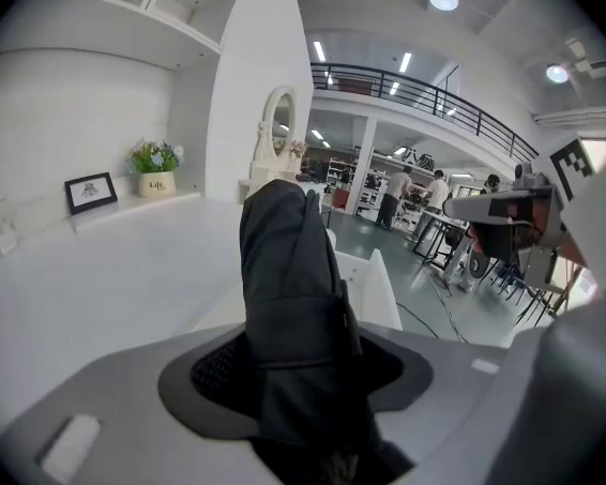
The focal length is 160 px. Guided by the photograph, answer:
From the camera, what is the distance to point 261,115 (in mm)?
973

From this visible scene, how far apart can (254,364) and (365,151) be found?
412.4 cm

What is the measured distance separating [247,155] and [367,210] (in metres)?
3.842

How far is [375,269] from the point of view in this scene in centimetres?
36.7

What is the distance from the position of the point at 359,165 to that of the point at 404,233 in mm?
1926

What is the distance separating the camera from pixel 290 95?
111.4 centimetres

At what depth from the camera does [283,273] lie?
0.328 ft

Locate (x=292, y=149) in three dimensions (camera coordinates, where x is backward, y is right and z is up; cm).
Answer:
(-145.3, -9.6, 91.5)

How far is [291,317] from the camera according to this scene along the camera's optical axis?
0.289 ft

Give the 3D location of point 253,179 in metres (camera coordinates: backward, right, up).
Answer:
(-1.113, -0.364, 0.467)

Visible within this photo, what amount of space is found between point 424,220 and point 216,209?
353.8 centimetres

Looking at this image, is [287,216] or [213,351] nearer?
[213,351]

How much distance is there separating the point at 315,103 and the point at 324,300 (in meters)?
4.568

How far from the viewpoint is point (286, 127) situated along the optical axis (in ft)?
4.693

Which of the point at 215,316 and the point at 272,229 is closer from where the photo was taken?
the point at 272,229

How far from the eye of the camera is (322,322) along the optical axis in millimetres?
89

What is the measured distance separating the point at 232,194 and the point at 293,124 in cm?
100.0

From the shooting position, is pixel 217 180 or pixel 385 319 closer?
pixel 385 319

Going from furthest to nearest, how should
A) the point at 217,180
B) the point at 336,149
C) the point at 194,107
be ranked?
the point at 336,149
the point at 217,180
the point at 194,107

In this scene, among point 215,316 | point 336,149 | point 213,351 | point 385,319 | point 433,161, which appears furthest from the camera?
point 336,149

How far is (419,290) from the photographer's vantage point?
153.5 cm

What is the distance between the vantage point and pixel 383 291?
0.889ft

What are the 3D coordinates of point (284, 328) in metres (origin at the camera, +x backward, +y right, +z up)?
(-0.086, -0.011, -0.049)
